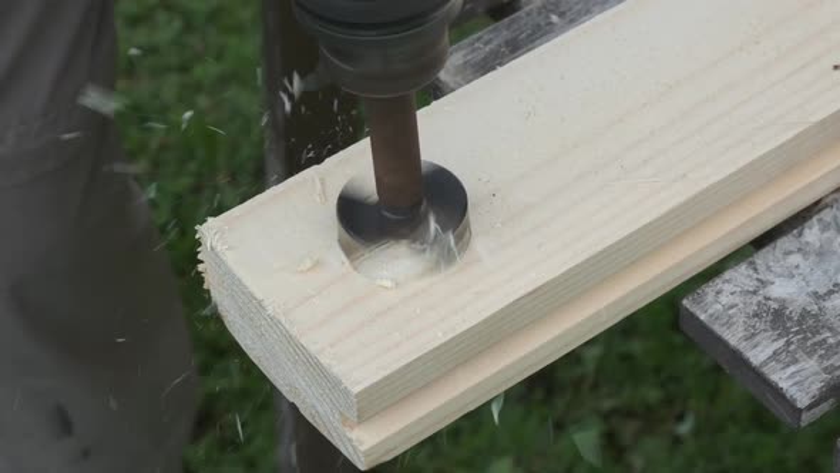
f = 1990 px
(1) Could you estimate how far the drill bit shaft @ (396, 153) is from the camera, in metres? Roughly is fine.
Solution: 0.58 metres
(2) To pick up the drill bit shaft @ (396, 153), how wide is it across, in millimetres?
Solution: 13 millimetres
